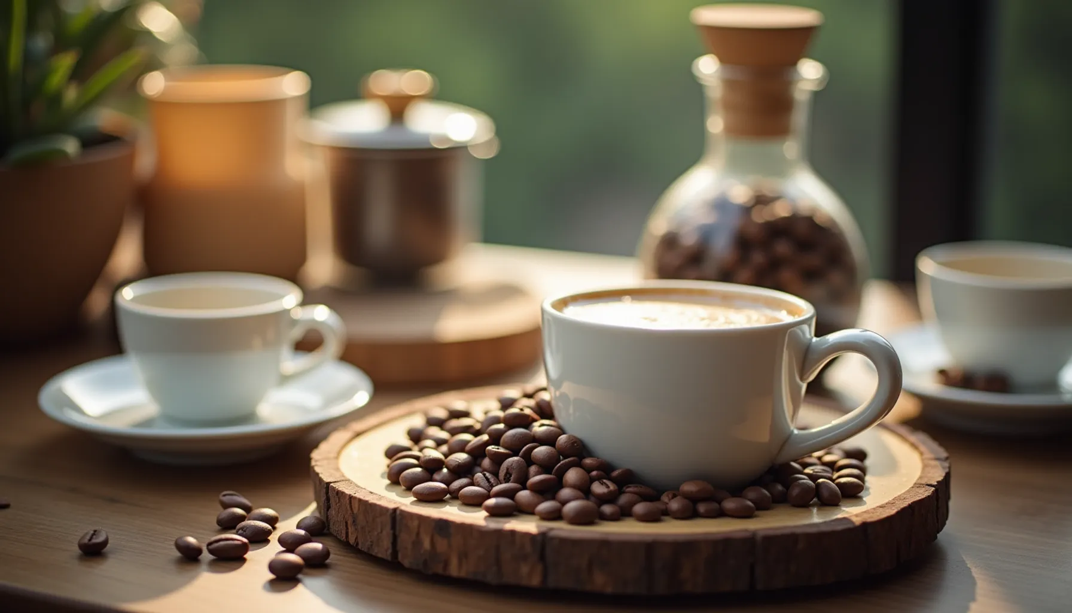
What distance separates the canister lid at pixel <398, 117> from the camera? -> 892 millimetres
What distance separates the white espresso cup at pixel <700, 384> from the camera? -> 588 millimetres
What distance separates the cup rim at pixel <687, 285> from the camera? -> 656 millimetres
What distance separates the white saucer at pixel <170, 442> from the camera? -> 670 millimetres
